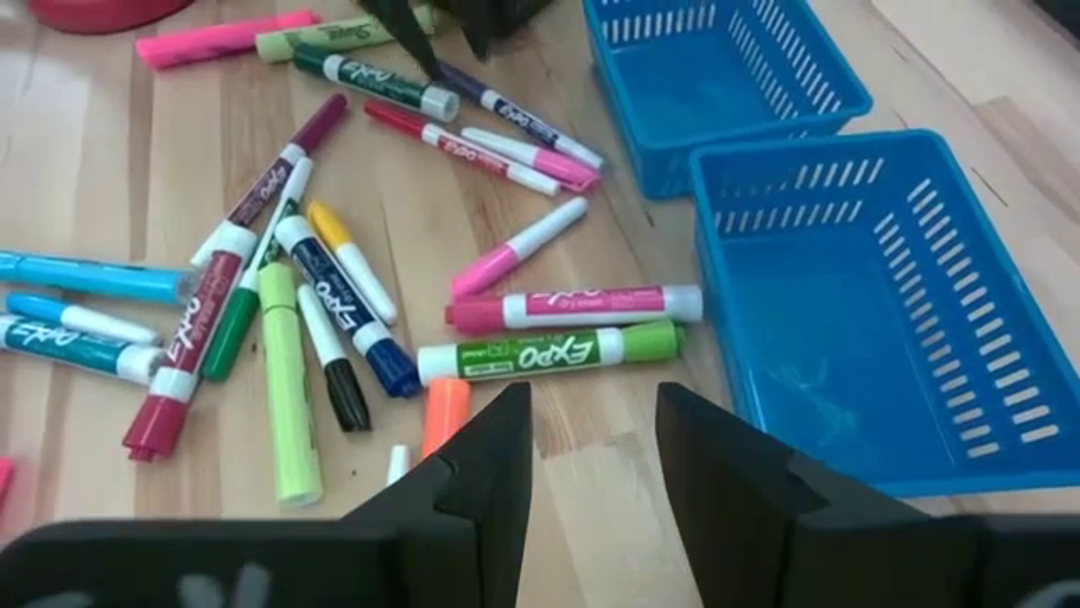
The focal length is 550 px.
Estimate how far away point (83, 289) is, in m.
0.28
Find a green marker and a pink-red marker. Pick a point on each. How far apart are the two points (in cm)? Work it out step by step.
Green marker: pixel (567, 352), depth ≈ 24.7 cm
Pink-red marker: pixel (156, 429), depth ≈ 23.9 cm
Gap across the image ≈ 18.5 cm
Depth gap = 24.7 - 23.9 = 0.8 cm
Total distance = sqrt(gap across the image^2 + depth gap^2) = sqrt(18.5^2 + 0.8^2) = 18.5 cm
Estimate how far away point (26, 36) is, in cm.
39.6
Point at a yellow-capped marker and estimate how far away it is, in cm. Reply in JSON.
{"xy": [331, 230], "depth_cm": 29.0}
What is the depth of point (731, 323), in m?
0.20
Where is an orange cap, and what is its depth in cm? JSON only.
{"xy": [448, 390], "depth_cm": 24.1}
